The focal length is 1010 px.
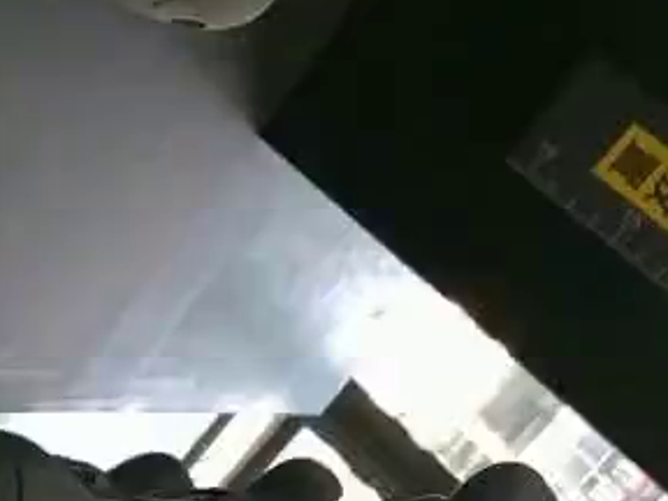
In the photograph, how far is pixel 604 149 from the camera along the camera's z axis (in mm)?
357

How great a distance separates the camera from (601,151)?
1.172ft

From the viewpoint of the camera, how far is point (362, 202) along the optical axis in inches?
15.37

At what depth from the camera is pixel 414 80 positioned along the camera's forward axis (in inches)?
15.30

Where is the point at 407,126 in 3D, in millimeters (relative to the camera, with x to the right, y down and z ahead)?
(27, -47, 387)

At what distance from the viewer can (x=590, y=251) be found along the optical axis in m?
0.355

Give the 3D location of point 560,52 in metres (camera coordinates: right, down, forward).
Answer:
(0.081, -0.071, 0.367)

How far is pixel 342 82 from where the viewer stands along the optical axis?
0.400 metres

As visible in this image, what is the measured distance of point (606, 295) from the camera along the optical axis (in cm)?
35.0

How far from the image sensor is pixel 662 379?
0.340 m

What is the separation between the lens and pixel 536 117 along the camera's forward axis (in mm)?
368

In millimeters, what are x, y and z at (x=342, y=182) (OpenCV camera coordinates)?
(3, -26, 395)
